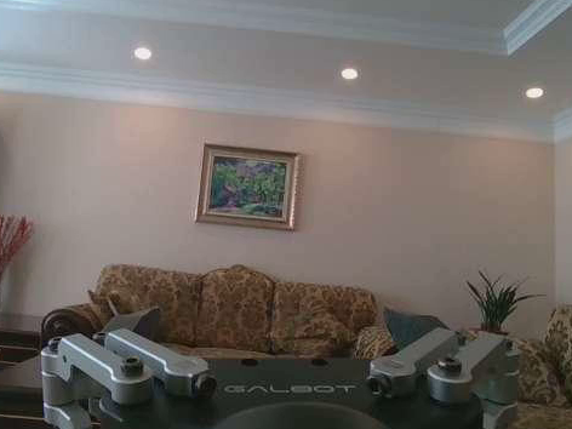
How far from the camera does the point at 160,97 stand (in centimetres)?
377.2

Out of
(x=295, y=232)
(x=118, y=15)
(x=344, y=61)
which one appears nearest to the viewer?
(x=118, y=15)

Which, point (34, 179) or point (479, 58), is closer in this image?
point (479, 58)

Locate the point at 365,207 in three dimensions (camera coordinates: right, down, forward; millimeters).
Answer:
(626, -54, 3846)

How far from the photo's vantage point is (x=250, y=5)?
2.89m

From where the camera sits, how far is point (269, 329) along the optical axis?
3311mm

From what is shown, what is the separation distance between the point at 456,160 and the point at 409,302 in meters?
1.24

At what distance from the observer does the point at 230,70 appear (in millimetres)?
3566

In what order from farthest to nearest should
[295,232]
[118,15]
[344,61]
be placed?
[295,232]
[344,61]
[118,15]

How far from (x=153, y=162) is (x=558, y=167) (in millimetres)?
3312

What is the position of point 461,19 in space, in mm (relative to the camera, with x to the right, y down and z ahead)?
(1064, -1189, 2946)

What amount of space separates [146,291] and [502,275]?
2.76 meters

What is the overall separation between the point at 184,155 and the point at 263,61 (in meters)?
0.97

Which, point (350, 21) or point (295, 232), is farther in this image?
point (295, 232)

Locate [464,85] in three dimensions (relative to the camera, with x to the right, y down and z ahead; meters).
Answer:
(1.317, -0.958, 3.592)

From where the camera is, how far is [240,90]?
3.84m

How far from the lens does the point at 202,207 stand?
3.68 metres

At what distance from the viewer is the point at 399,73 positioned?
11.286ft

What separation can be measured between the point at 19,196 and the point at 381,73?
9.486 ft

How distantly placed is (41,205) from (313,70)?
2.32 metres

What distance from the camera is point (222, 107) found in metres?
3.83

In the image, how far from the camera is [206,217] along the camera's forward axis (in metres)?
3.68

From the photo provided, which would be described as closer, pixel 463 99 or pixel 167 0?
pixel 167 0
